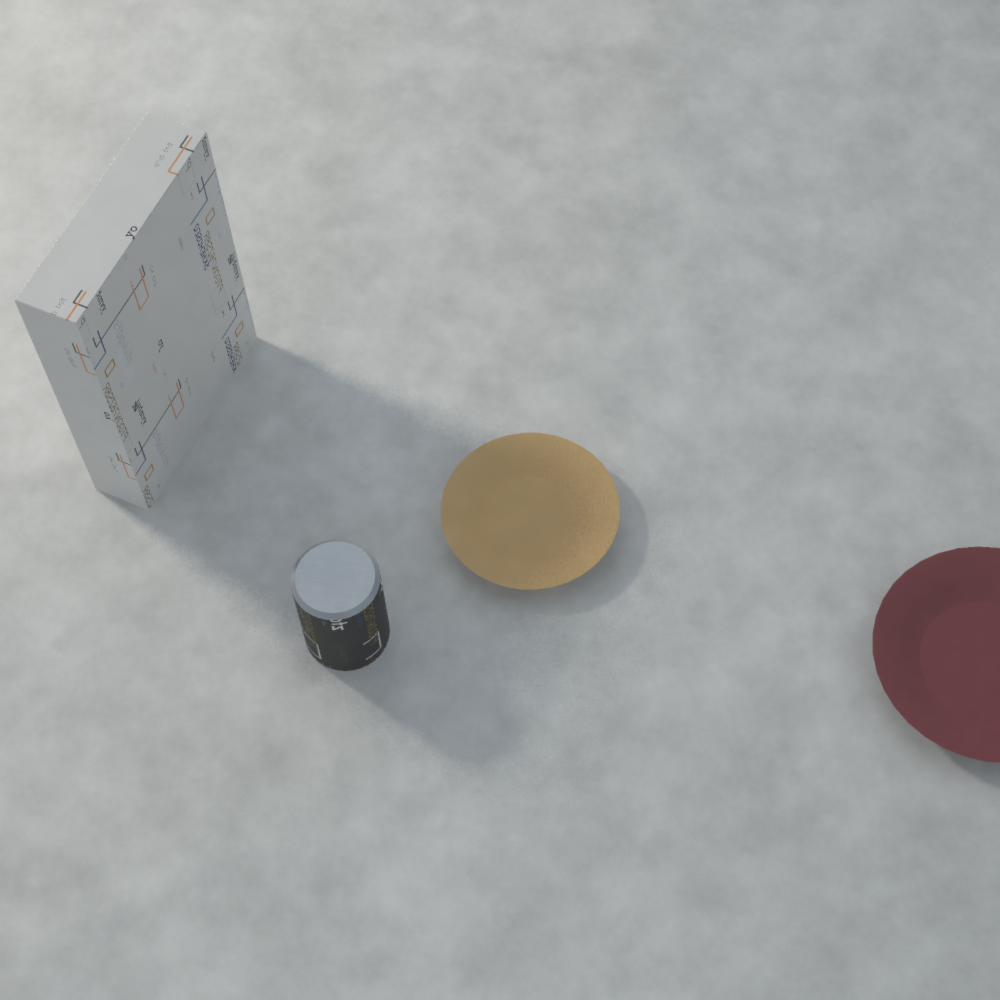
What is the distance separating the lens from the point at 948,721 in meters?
1.572

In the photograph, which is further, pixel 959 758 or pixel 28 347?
pixel 28 347

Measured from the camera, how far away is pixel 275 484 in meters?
1.712

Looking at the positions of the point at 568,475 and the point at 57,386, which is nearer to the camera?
the point at 57,386

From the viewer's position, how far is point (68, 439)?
1742mm

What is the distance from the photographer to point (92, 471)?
1.682 m

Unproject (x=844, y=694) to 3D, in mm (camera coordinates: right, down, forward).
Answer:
(293, 165, 1596)

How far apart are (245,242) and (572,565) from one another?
485 millimetres

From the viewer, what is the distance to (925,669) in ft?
5.253

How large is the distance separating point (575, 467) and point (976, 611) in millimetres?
373

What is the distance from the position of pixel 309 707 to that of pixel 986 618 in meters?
0.588

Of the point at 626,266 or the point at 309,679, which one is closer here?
the point at 309,679

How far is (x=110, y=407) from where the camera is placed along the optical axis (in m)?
1.552

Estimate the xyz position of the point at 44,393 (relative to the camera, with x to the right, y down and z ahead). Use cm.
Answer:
(-42.8, -10.0, 176.7)

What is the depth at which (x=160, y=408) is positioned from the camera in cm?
164.5

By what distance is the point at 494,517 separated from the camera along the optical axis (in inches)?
66.32

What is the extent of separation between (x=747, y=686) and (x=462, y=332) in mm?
444
